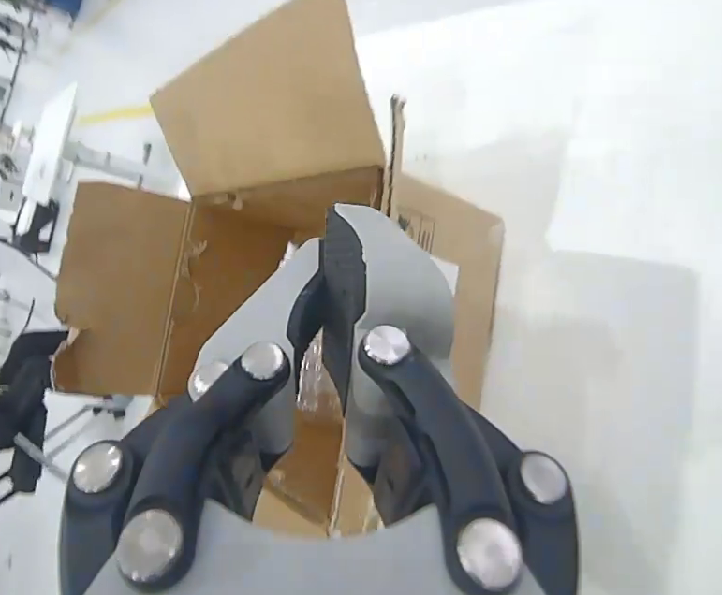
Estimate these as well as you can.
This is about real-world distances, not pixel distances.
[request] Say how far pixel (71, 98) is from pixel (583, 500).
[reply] ~2314 millimeters
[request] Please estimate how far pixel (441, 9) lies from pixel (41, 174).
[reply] ~1961 millimeters
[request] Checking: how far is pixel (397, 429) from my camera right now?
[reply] ~85 millimeters
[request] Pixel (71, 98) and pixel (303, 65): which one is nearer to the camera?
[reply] pixel (303, 65)
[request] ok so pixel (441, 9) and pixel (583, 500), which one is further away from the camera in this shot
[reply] pixel (441, 9)
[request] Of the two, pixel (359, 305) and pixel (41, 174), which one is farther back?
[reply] pixel (41, 174)
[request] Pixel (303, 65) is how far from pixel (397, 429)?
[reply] ~270 millimeters
